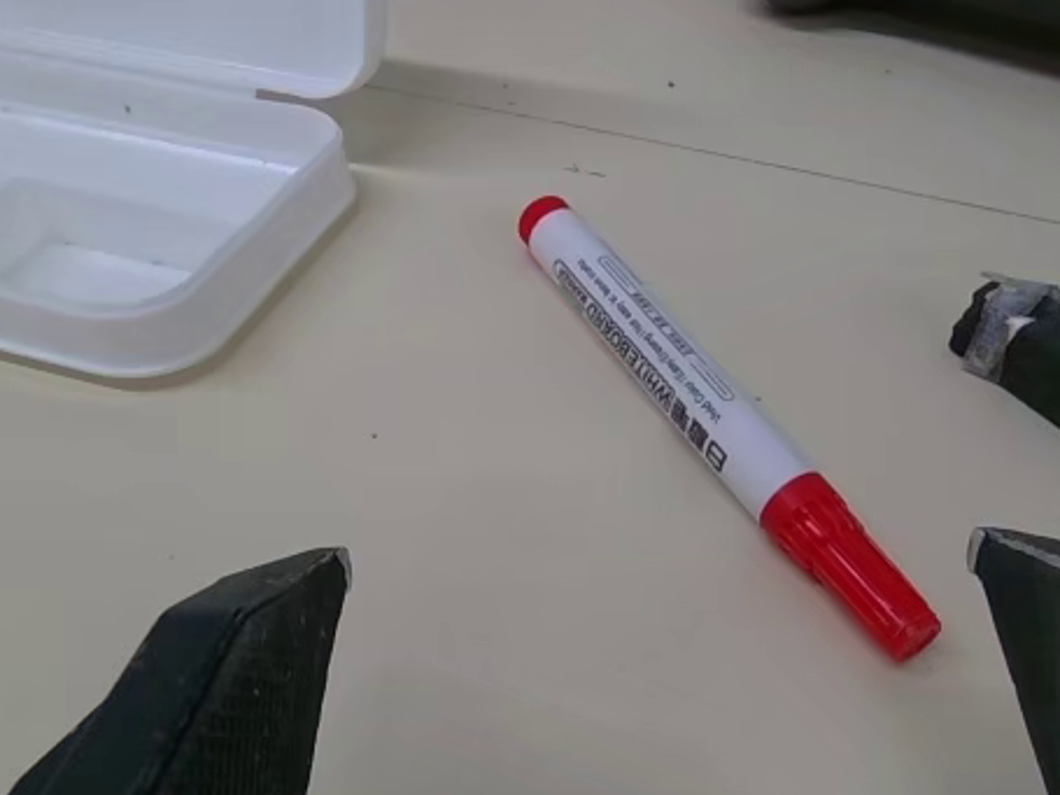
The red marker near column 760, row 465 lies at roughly 6 in from the camera.
